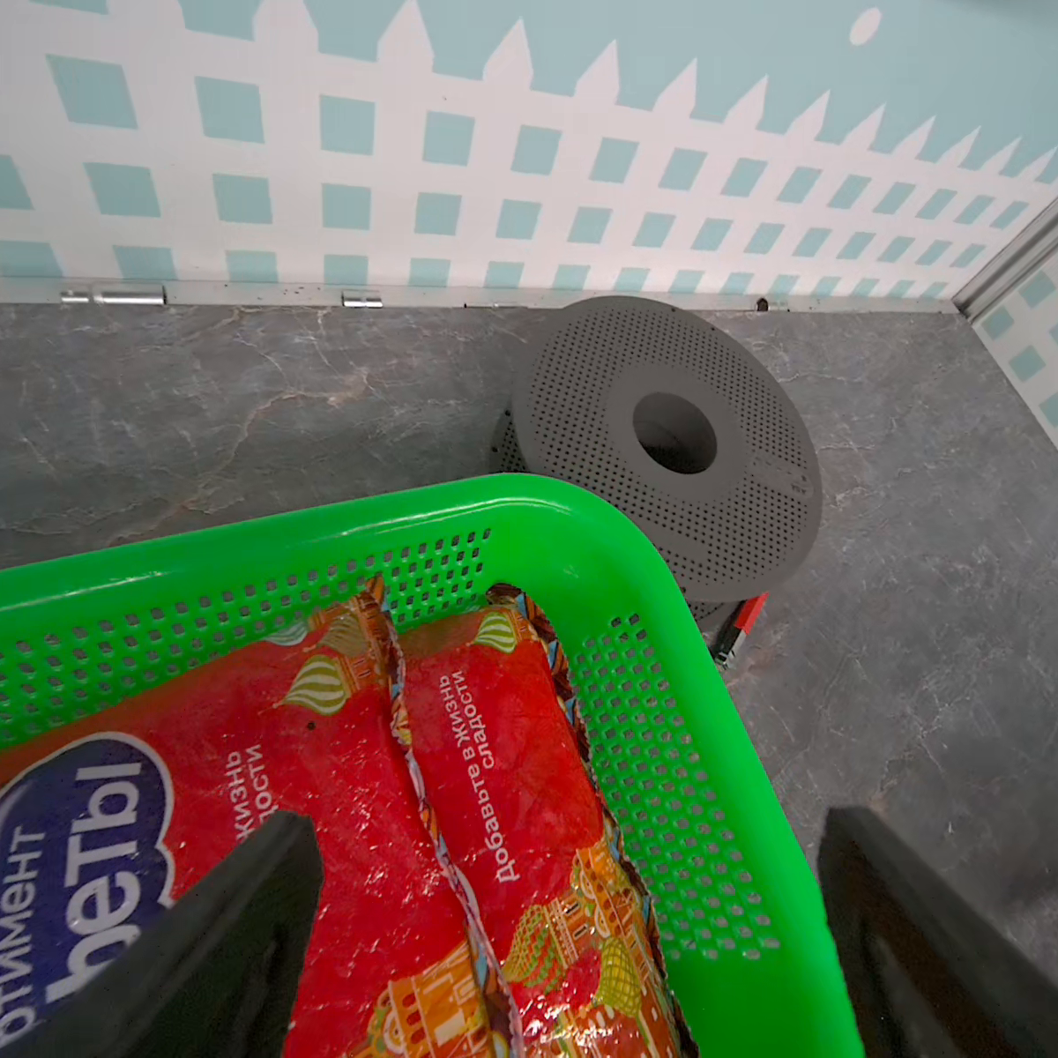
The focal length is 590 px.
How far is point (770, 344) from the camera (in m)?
0.520
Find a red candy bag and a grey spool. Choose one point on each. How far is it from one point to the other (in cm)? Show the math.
Red candy bag: pixel (490, 718), depth ≈ 25.1 cm
Grey spool: pixel (649, 413), depth ≈ 36.0 cm
Gap in the image plane ≈ 16.2 cm
Depth gap = 36.0 − 25.1 = 10.9 cm
Distance = √(gap in the image plane² + depth gap²) = √(16.2² + 10.9²) = 19.5 cm
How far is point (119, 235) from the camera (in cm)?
35.5
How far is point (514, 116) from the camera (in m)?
0.369
